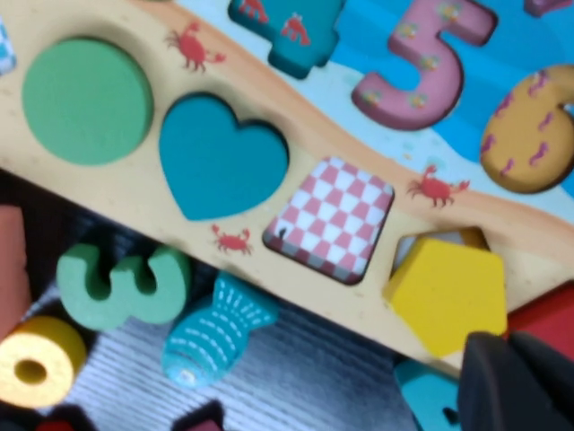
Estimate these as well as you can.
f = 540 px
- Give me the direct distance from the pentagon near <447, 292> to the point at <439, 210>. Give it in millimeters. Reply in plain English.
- A string stretched from the pentagon near <447, 292> to the point at <439, 210> would measure 24 millimeters.
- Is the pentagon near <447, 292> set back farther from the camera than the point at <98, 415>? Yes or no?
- No.
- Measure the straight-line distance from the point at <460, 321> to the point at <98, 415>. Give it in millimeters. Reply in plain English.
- As the crow flies, the point at <460, 321> to the point at <98, 415> is 128 millimeters.
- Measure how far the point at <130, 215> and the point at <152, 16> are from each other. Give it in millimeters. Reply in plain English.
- The distance of the point at <130, 215> from the point at <152, 16> is about 57 millimeters.
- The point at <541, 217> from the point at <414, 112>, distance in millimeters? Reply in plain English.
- Measured in 3D, the distance from the point at <541, 217> to the point at <414, 112> is 50 millimeters.
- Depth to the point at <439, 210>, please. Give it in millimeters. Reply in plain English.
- From where the picture was taken, the point at <439, 210> is about 163 millimeters away.
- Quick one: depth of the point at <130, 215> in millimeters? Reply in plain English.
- The camera sees the point at <130, 215> at a depth of 165 millimeters.
